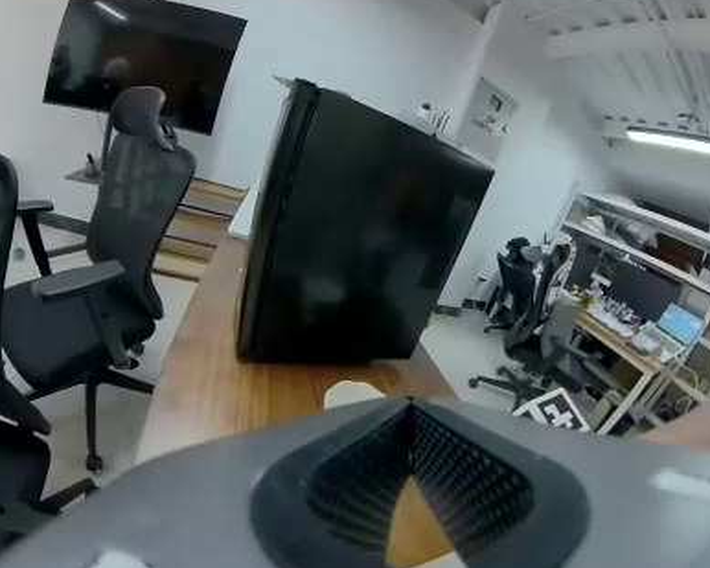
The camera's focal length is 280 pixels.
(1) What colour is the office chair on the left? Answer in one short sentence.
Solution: The office chair on the left is black.
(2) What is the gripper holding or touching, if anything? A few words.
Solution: Nothing that can be seen
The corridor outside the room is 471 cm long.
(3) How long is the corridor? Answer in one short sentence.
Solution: The corridor is 471 cm long.
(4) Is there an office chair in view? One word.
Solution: Yes
(5) farther from camera: pixel 615,392 or the black box at 357,239?
Solution: Pixel 615,392.
(6) Tell me how far into the scene pixel 534,284 sits, measured from the camera. Use metres.
Solution: Around 2.06 m.
(7) Is the camera more than 0.57 m away from pixel 269,26?
Solution: Yes.
(8) Can you see whether pixel 526,147 or pixel 473,425 is farther from the camera?
Solution: Pixel 526,147.
